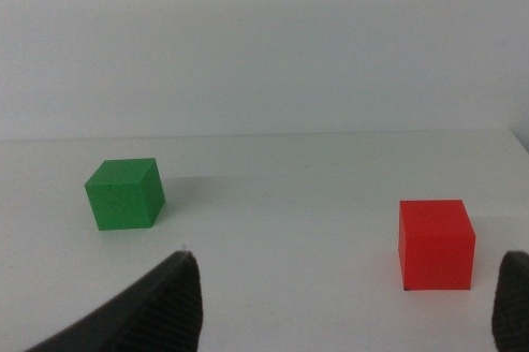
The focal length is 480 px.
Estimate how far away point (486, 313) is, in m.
0.349
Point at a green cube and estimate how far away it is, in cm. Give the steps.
Pixel: (123, 193)
Edge pixels: (89, 196), (163, 191)
Size in pixels = √((163 - 89)² + (196 - 191)²) = 74 px
Real size ≈ 6.8 cm
Depth = focal length × real size / size in pixels = 480 × 6.8 / 74 = 44.1 cm
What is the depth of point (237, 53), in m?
0.595
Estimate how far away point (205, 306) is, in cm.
36.2
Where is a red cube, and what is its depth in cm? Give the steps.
Pixel: (436, 244)
Edge pixels: (437, 200), (437, 289)
Size in pixels = 289 - 200 = 89 px
Real size ≈ 6.8 cm
Depth = focal length × real size / size in pixels = 480 × 6.8 / 89 = 36.7 cm
